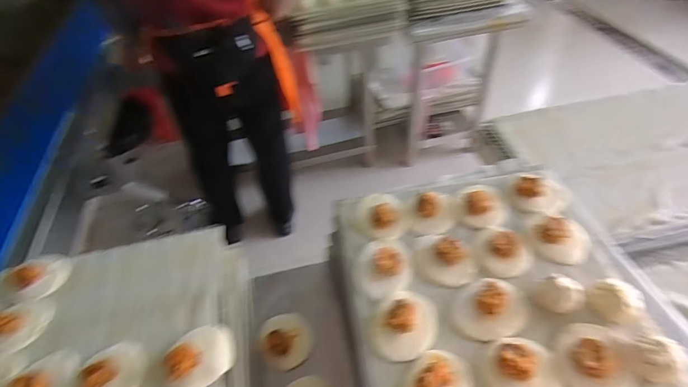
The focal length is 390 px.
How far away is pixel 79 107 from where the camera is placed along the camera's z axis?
3.742 feet

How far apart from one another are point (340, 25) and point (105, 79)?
0.841 m

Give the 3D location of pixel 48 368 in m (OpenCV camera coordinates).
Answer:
(-0.427, 0.253, 0.564)

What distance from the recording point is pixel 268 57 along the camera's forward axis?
1244 millimetres

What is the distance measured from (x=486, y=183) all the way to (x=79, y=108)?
1.137m

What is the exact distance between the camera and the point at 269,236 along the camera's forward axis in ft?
6.079

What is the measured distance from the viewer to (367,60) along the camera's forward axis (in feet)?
6.236

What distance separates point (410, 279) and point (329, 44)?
1.085 meters

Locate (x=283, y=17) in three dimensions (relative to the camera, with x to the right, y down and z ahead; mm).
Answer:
(-204, -597, 1323)

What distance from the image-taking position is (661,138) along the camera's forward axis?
35.26 inches

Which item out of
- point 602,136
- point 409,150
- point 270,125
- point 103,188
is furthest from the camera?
point 409,150

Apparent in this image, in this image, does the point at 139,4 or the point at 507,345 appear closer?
the point at 507,345

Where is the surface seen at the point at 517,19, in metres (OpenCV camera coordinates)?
(0.672, -0.674, 1.509)

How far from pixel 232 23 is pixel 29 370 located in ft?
3.006

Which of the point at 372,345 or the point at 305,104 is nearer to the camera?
the point at 372,345

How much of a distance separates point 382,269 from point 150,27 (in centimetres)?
95.0

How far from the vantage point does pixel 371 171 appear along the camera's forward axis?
6.628 ft

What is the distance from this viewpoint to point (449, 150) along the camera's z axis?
193.3 cm

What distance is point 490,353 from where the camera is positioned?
50.7 centimetres

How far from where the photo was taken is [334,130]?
1887 millimetres

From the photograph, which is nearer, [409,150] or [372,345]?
[372,345]

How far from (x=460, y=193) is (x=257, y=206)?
47.93 inches

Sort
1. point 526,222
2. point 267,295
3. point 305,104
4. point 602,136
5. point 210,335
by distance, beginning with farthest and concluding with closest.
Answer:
point 305,104, point 602,136, point 267,295, point 526,222, point 210,335
